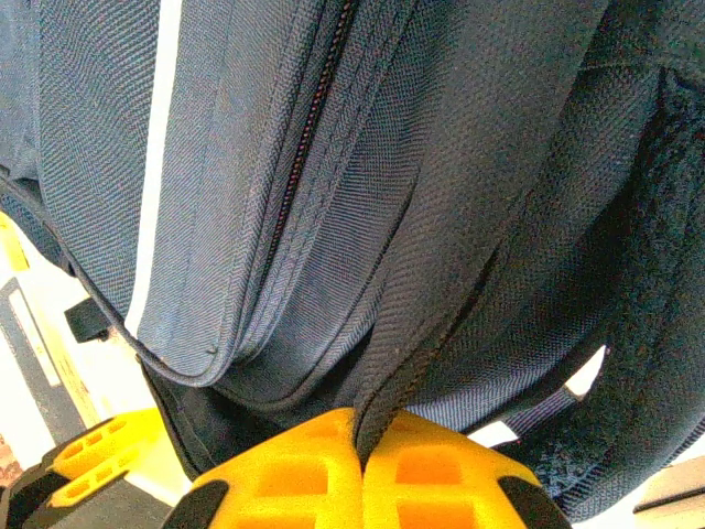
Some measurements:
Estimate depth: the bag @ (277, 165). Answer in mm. ~92 millimetres
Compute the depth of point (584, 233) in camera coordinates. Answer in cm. ~8.6 centimetres
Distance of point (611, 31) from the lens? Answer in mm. ~68 millimetres
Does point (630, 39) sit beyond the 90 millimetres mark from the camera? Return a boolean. False
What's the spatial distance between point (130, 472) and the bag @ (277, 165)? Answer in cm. ~19.4 centimetres
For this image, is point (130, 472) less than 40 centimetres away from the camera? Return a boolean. True
